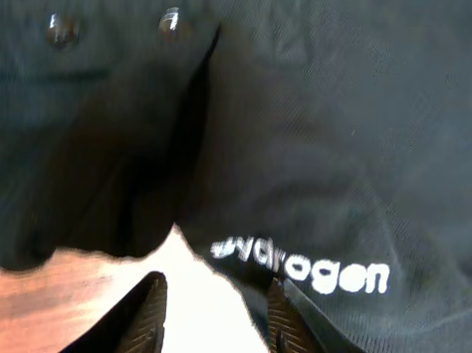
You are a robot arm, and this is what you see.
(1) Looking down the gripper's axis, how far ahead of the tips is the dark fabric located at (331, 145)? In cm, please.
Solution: 6.6 cm
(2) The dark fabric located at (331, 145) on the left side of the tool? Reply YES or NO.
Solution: NO
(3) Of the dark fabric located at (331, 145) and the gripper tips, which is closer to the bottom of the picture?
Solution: the gripper tips
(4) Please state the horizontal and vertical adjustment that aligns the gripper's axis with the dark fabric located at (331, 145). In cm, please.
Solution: 5.0 cm to the right and 2.0 cm up
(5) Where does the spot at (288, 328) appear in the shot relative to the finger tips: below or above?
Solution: below
